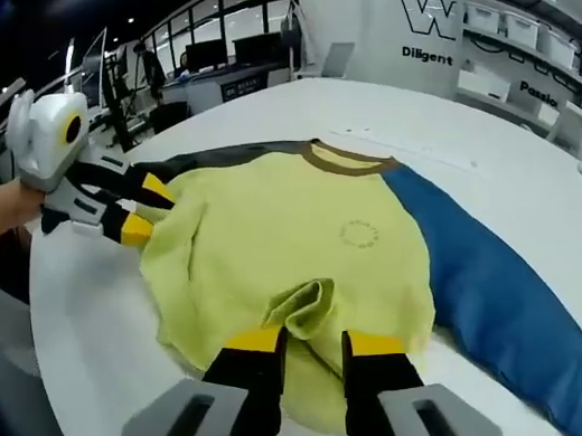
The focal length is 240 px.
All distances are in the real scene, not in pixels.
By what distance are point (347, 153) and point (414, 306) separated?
0.806 feet

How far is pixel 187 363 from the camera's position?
0.129 m

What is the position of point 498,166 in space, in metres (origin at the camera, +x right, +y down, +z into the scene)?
(0.368, -0.096, 0.293)

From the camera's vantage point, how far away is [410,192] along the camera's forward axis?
0.243 metres

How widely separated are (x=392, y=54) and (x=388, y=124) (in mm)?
2183

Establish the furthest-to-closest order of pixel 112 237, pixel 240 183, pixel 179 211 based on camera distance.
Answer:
pixel 240 183, pixel 179 211, pixel 112 237

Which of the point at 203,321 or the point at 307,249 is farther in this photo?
the point at 307,249

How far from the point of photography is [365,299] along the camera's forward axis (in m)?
0.155

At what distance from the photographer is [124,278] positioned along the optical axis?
189mm

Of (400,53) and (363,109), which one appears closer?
(363,109)

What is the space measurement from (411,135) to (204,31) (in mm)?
4794

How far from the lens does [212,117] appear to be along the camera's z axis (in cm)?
57.2

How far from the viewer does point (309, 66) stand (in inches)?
81.71

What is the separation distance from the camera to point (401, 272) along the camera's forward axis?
0.545 feet

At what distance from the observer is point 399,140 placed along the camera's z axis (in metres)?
0.365

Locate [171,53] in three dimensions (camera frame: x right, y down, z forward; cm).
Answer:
(-272.9, -366.9, 381.9)

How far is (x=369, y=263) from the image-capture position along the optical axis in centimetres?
17.9

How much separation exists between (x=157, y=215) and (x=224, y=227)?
0.078 meters

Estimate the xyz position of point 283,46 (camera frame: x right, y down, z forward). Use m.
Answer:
(-0.108, -1.801, 2.001)

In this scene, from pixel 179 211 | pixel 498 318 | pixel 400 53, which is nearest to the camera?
pixel 498 318

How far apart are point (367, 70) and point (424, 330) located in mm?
2636

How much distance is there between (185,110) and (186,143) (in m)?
2.031

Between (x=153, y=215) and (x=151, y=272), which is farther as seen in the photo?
(x=153, y=215)
